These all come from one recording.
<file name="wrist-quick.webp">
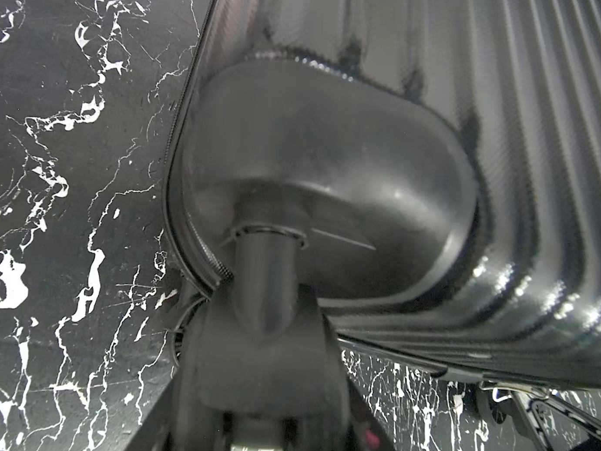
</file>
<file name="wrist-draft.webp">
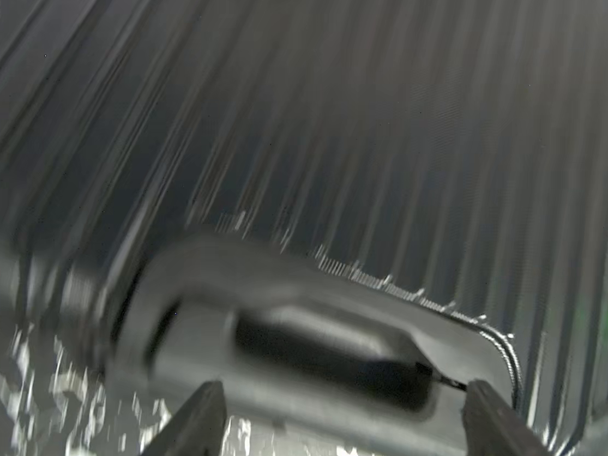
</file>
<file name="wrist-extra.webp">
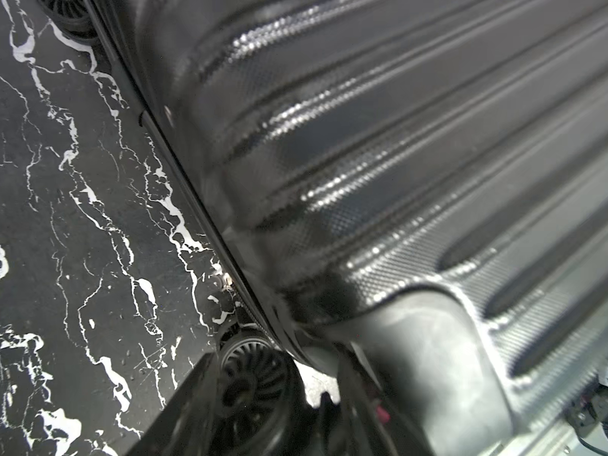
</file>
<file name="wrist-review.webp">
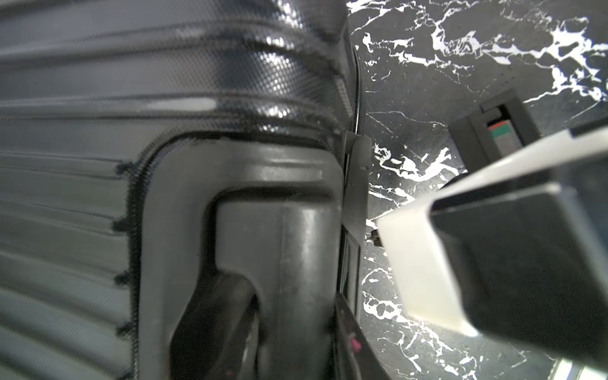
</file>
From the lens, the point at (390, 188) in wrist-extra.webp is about 7.4 cm away.
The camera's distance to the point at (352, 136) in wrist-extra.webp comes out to 7.2 cm.
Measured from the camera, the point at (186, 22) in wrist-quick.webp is 30.2 cm away.
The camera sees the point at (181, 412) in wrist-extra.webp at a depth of 6.5 cm.
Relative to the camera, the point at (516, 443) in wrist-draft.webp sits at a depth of 6.9 cm.
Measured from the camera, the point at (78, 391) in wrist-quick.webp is 19.0 cm away.
